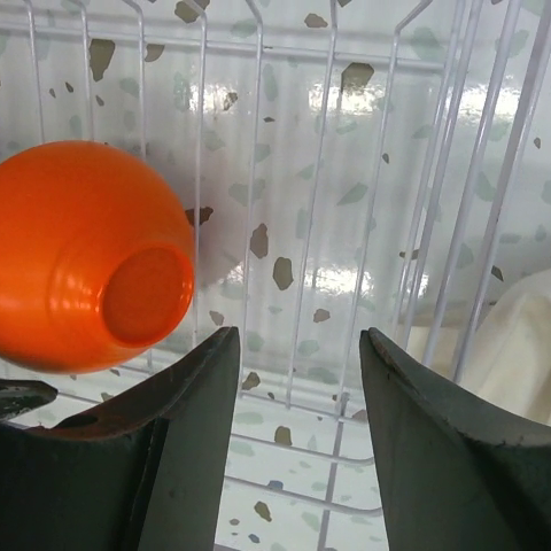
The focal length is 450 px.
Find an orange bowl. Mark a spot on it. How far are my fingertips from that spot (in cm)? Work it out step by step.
Where the fingertips would meet: pixel (297, 337), depth ≈ 14.9 cm
Orange bowl: pixel (69, 249), depth ≈ 16.9 cm
Ahead = object depth - fingertip depth = 16.9 - 14.9 = 2.0 cm
Right of the fingertips ≈ -8.6 cm
Down from the fingertips ≈ -3.0 cm
Distance = √(ahead² + right² + down²) = √(2.0² + (-8.6)² + (-3.0)²) = 9.3 cm
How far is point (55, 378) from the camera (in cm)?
33.0
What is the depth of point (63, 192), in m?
0.174
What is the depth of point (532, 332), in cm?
19.1
